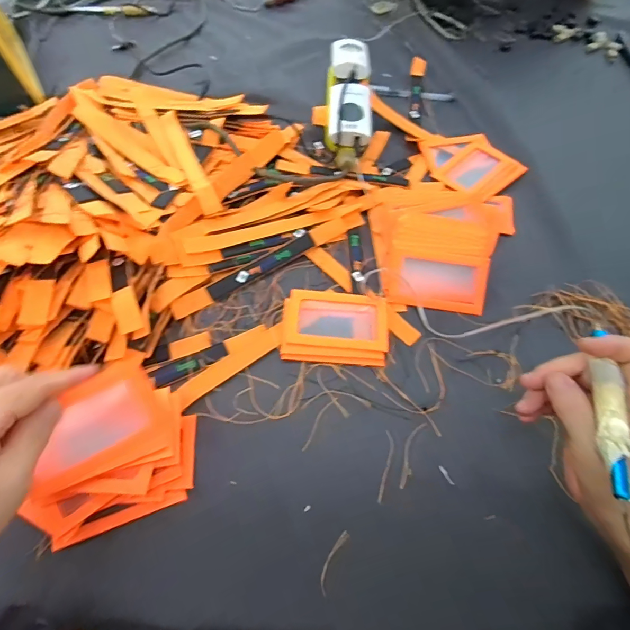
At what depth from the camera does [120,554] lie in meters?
0.305

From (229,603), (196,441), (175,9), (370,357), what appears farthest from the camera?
(175,9)

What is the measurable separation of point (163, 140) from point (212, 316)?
10.04 inches

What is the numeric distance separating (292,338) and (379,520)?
0.184 m

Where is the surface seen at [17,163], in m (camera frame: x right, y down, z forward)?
(-0.326, -0.166, 0.424)

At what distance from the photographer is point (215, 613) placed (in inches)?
11.77

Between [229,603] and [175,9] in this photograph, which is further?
[175,9]

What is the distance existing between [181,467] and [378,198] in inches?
14.66

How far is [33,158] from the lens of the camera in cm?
43.2

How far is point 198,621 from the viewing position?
0.968 feet

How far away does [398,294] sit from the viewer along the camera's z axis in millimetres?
433

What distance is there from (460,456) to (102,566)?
0.311 metres

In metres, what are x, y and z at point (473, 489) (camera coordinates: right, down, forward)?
(0.139, 0.154, 0.341)

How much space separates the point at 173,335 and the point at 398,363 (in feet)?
0.775

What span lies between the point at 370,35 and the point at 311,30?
0.105 metres

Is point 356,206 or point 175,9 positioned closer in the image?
point 356,206

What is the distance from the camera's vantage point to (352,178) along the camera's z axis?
1.638 feet

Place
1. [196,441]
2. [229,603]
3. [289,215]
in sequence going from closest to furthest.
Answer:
1. [229,603]
2. [196,441]
3. [289,215]

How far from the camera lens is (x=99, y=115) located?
0.518m

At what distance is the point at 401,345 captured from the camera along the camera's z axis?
40.9cm

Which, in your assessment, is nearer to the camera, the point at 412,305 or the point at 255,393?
the point at 255,393

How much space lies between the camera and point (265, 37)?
669mm

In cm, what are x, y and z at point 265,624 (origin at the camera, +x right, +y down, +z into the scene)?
(-3.8, 23.8, 29.7)
